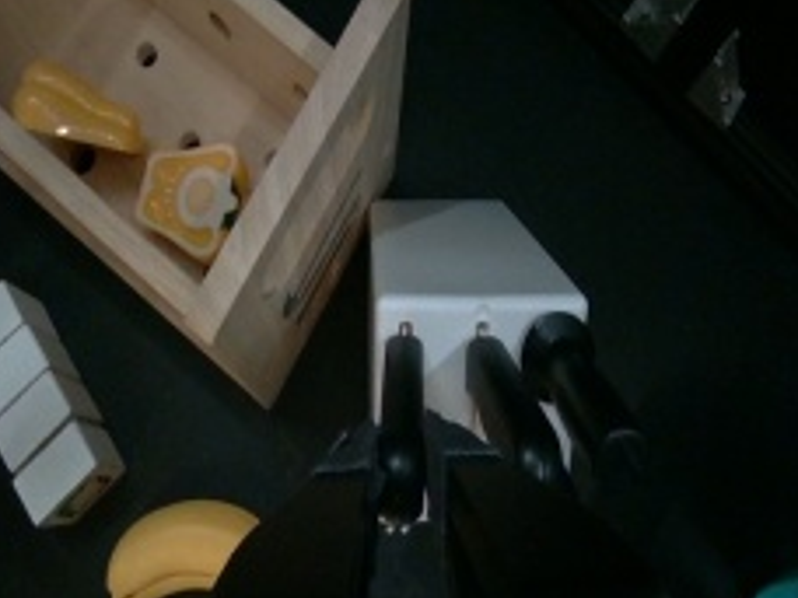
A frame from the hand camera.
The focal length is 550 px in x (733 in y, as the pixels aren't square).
Measured end to end, the banana at (187, 543) is approximately 75 mm.
The distance from the camera to the banana at (187, 543) is 261 mm.
The wooden crate sits 305 mm from the camera.
